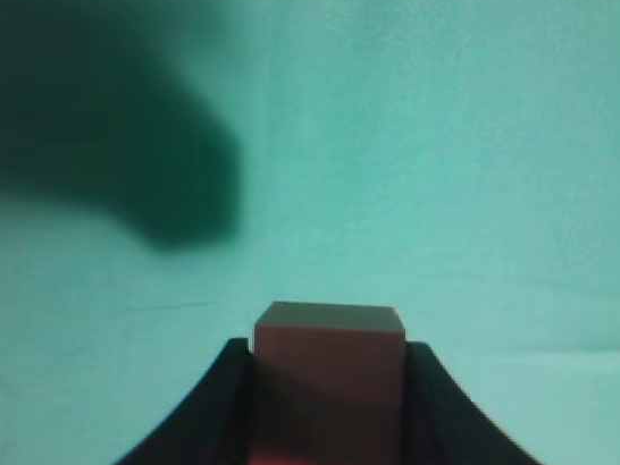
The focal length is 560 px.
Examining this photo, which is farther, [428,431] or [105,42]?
[105,42]

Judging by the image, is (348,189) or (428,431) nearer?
(428,431)

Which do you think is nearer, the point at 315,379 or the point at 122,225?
the point at 315,379

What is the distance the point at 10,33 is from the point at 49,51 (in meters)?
0.01

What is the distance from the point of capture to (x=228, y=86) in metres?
0.19

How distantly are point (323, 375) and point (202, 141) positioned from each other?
0.11m

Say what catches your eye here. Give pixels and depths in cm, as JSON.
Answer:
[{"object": "cube", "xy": [326, 391], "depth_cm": 10.6}]

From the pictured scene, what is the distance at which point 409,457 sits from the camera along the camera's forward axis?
98mm

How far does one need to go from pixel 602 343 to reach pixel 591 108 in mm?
96

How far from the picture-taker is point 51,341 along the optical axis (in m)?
0.18

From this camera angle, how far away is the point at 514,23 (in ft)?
0.70

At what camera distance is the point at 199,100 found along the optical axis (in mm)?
187

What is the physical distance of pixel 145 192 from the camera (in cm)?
18.4

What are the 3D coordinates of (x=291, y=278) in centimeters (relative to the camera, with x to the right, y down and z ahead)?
(-0.7, 1.6, 19.6)

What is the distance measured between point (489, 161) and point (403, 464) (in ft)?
0.45

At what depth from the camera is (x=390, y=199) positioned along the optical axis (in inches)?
7.99

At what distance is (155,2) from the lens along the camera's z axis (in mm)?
183

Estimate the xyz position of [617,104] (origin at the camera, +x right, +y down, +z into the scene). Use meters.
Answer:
(0.128, -0.053, 0.228)
